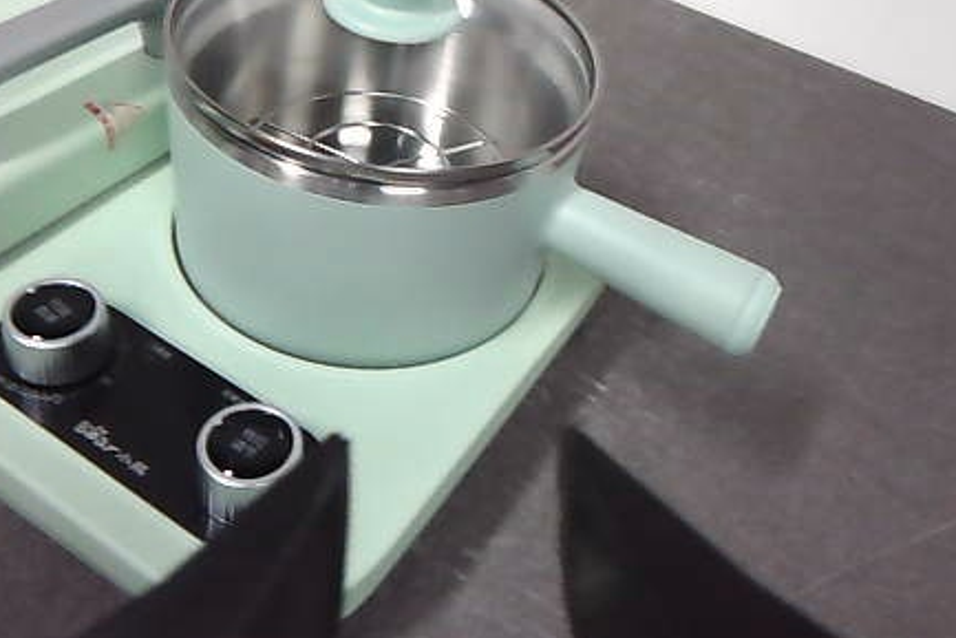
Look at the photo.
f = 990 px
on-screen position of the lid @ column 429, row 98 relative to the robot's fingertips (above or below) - Above
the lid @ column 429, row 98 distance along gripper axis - 29.6 centimeters
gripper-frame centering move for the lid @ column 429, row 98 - Left by 0.9 centimeters, then down by 2.7 centimeters
